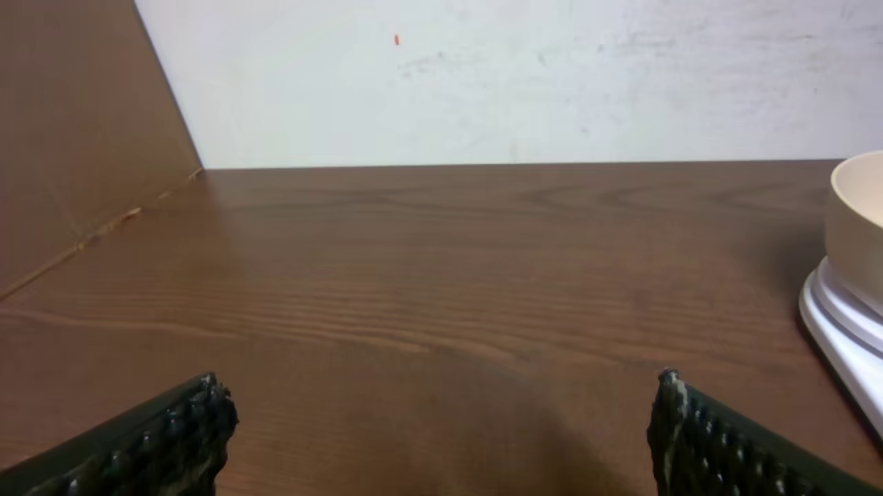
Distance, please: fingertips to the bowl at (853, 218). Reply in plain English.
Distance is 281 mm.
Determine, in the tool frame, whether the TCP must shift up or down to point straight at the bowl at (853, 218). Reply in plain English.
Shift down.
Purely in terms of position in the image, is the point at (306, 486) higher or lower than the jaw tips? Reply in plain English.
In the image, the point at (306, 486) appears lower than the jaw tips.
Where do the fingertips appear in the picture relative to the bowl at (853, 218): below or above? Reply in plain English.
The fingertips appear below the bowl at (853, 218) in the picture.
